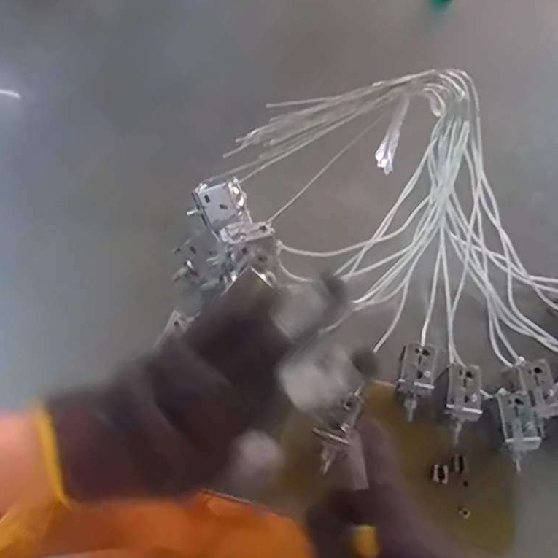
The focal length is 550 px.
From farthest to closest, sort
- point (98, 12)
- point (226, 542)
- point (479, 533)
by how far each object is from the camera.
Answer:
point (98, 12) > point (226, 542) > point (479, 533)

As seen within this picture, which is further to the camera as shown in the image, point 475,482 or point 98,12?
point 98,12

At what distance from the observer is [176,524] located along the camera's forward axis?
57.5 cm

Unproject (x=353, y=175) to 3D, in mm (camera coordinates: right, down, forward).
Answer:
(79, -110, 579)

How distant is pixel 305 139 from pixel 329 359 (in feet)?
0.82

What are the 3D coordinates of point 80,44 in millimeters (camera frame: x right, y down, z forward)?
(-262, -310, 726)

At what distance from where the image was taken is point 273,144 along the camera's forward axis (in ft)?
1.56

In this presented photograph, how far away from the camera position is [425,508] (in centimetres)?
40.5

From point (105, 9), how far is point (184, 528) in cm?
63.9

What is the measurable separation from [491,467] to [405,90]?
30.5 centimetres

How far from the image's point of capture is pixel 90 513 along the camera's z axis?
0.53 m

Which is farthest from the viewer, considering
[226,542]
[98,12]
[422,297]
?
[98,12]

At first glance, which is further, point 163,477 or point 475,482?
point 475,482

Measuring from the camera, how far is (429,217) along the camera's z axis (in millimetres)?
451

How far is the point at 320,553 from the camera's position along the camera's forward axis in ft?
1.00

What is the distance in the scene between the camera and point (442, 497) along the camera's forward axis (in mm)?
407

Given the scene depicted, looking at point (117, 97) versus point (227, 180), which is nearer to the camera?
point (227, 180)

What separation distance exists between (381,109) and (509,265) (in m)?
0.17

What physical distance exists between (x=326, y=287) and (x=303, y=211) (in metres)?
0.30

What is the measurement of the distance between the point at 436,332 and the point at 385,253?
0.08 m

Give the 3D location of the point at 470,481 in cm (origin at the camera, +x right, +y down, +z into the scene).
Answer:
(14.3, 15.1, 40.6)

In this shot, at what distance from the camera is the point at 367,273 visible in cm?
46.2

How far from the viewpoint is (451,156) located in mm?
442
